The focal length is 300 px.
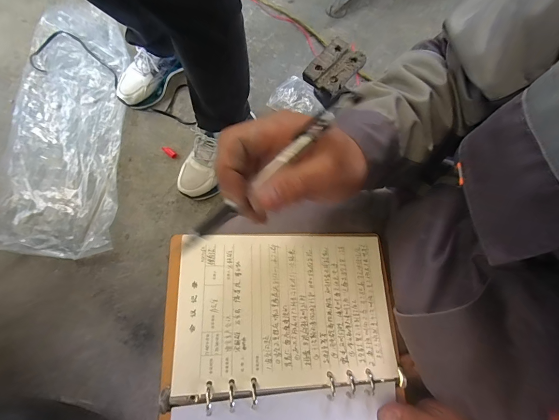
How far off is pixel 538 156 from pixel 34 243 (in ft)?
2.951

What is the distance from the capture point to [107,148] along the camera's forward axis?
762 mm

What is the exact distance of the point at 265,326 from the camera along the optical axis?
28.5cm

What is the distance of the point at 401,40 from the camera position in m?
0.881

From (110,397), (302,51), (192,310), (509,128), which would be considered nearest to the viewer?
(509,128)

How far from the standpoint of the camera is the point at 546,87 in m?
0.177

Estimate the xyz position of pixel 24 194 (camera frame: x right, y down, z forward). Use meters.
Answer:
(-0.593, -0.036, 0.700)

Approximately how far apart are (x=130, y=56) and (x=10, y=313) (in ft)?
2.269

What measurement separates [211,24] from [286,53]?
493 mm

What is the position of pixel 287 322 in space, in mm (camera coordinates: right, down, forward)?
(8, 109, 290)

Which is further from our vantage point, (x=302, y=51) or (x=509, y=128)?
(x=302, y=51)

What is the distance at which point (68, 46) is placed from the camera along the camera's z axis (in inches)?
33.37

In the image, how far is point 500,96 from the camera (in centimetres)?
23.5

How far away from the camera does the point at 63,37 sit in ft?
2.802

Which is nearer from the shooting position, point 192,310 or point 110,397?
point 192,310

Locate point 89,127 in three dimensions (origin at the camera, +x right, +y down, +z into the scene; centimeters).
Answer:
(-49.8, -21.4, 78.8)

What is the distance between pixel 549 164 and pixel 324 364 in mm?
230

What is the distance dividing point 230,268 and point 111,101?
73.4 cm

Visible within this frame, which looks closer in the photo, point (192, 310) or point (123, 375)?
point (192, 310)

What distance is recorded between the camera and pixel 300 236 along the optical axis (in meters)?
0.321

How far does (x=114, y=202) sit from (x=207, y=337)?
57.0cm

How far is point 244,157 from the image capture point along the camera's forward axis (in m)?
0.187

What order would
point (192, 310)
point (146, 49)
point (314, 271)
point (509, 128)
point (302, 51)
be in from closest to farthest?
point (509, 128)
point (192, 310)
point (314, 271)
point (146, 49)
point (302, 51)
